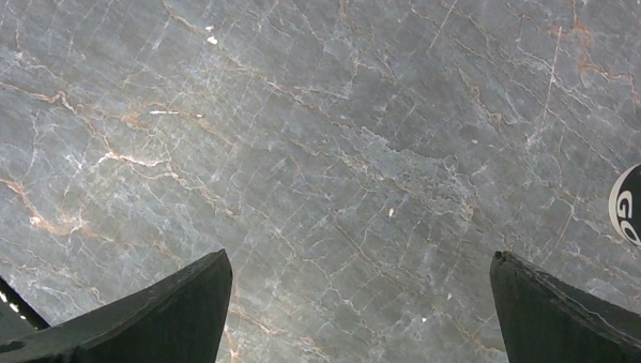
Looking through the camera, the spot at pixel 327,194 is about 31.5 centimeters away.
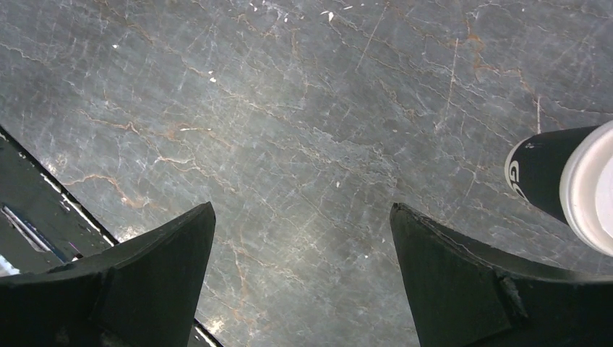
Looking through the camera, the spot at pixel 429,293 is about 10.3 centimeters away.
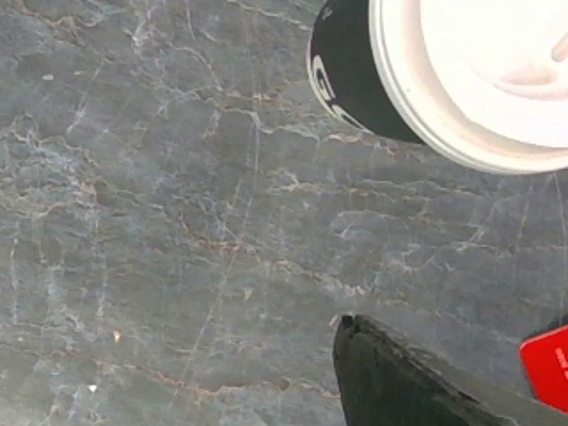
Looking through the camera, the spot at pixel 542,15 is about 22.3 centimeters away.
